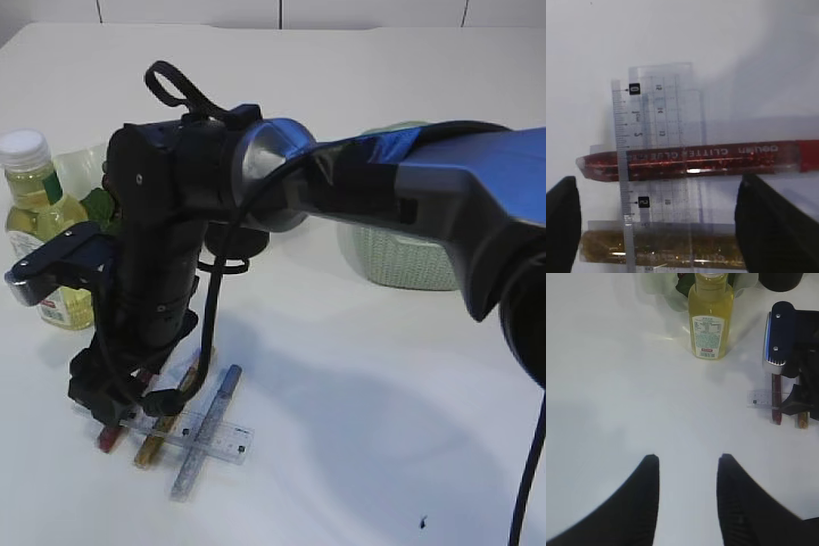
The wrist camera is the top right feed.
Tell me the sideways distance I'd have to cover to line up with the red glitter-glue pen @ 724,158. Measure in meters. For the red glitter-glue pen @ 724,158: 0.030 meters to the right.
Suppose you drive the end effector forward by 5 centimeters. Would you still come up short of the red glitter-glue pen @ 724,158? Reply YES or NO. NO
